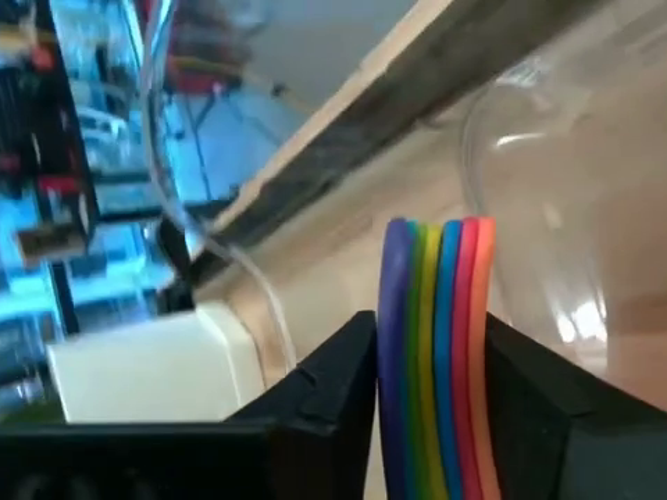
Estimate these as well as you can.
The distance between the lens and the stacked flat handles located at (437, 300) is 8 cm.
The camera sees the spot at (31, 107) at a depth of 192 cm.
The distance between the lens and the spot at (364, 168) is 22 cm.
